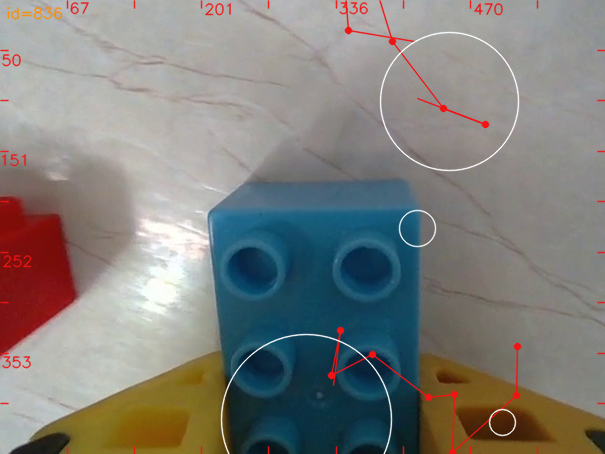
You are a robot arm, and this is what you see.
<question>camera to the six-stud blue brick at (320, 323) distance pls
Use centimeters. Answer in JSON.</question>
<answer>{"estimate_cm": 7}</answer>
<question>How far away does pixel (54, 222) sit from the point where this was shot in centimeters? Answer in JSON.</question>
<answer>{"estimate_cm": 9}</answer>
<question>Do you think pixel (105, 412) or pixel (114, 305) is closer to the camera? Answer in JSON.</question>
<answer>{"estimate": "pixel (105, 412)"}</answer>
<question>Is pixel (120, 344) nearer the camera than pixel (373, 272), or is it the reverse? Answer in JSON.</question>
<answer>{"estimate": "pixel (373, 272)"}</answer>
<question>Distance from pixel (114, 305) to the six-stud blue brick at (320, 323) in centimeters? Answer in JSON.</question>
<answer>{"estimate_cm": 5}</answer>
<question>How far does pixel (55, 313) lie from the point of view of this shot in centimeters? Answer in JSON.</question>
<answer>{"estimate_cm": 9}</answer>
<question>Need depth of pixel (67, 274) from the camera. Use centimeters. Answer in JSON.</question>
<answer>{"estimate_cm": 10}</answer>
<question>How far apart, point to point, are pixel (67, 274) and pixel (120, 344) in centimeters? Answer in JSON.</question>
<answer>{"estimate_cm": 2}</answer>
